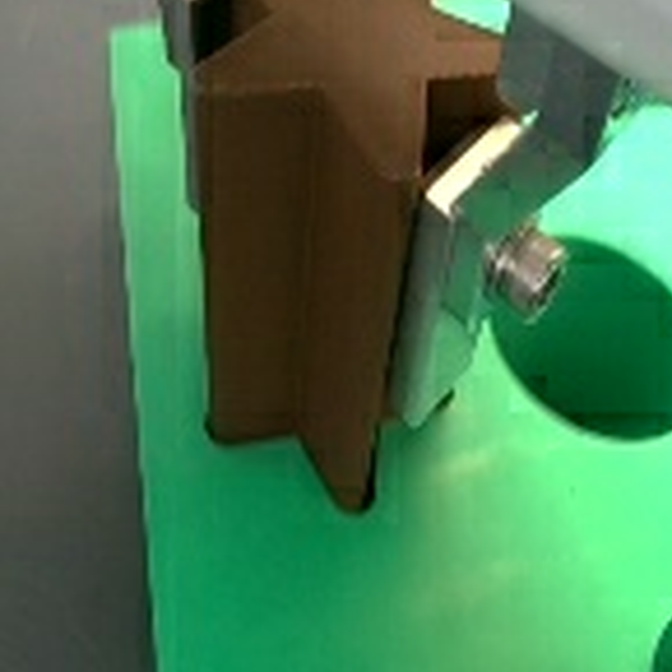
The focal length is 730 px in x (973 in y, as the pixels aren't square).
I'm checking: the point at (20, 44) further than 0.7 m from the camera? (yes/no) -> No
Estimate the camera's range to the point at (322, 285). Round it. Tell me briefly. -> Approximately 0.13 m.
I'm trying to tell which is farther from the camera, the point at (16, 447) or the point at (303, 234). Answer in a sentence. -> I think the point at (16, 447).
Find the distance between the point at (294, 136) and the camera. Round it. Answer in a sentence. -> I'd say 0.12 m.
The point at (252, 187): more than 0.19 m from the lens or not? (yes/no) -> No
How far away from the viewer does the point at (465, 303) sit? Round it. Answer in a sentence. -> The depth is 0.12 m.
